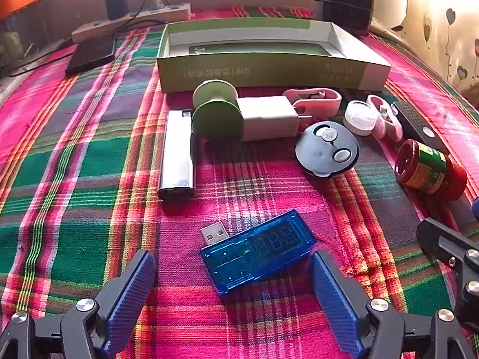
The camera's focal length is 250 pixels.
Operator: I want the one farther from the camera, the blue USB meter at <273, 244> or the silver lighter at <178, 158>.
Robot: silver lighter
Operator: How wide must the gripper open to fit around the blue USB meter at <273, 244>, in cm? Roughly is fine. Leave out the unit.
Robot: 2
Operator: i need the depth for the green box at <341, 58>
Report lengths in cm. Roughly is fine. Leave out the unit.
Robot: 20
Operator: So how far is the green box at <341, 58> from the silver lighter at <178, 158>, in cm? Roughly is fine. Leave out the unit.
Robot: 18
